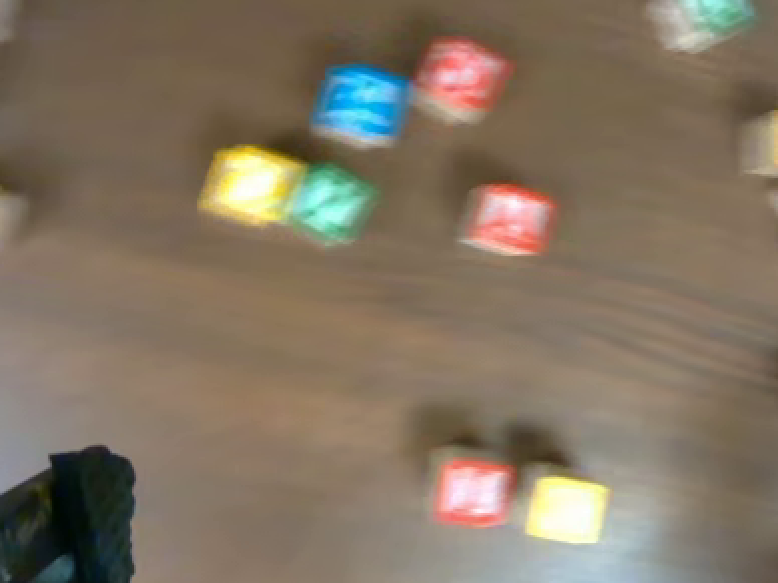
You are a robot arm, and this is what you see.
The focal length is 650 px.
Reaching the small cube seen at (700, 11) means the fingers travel 13.5 centimeters right, 3.3 centimeters up and 30.6 centimeters forward.
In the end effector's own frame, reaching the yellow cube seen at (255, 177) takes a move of 9.5 centimeters left, 3.4 centimeters down and 22.4 centimeters forward.
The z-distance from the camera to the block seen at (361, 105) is 32.1 centimeters.
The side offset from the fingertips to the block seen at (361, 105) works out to 4.5 centimeters left.
